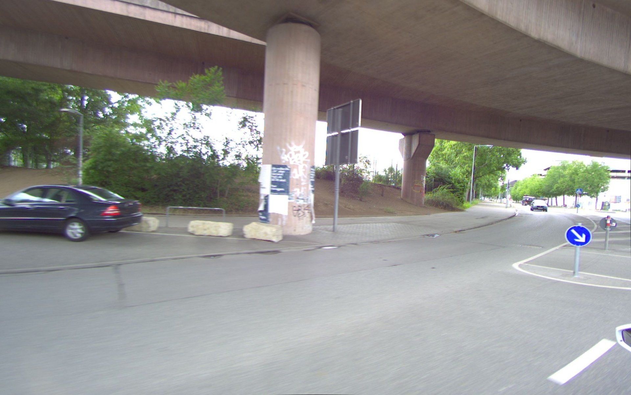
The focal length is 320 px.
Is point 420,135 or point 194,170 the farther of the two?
point 420,135

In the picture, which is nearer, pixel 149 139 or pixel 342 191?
pixel 149 139

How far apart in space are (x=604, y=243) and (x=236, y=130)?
17.5 m

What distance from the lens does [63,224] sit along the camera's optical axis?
8.64 metres

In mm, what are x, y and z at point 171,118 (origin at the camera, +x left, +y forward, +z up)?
(6818, 15057, 3645)

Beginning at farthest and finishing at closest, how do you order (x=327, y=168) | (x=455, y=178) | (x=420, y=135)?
1. (x=455, y=178)
2. (x=327, y=168)
3. (x=420, y=135)

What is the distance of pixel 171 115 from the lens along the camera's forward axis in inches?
580

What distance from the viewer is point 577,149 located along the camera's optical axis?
1221 inches

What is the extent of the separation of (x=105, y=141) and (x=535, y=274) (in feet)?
57.2

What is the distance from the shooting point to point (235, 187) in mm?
19144

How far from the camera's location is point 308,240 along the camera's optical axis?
10.1 metres

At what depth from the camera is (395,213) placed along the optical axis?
2004cm

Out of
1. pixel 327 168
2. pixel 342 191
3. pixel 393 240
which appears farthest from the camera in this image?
pixel 327 168

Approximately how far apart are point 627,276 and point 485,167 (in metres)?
53.6

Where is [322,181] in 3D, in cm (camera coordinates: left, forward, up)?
(-41, 2624, 146)

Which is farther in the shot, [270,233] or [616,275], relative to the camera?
[270,233]

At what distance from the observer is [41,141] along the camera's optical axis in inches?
929

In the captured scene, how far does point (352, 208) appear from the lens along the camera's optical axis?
2032 centimetres

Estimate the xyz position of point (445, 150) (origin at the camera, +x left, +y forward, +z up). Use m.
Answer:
(-19.13, 48.70, 7.15)

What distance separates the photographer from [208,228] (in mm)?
10405

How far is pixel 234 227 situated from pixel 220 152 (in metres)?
9.31

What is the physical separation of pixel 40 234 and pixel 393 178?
30.5 metres

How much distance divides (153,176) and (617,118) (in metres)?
27.0
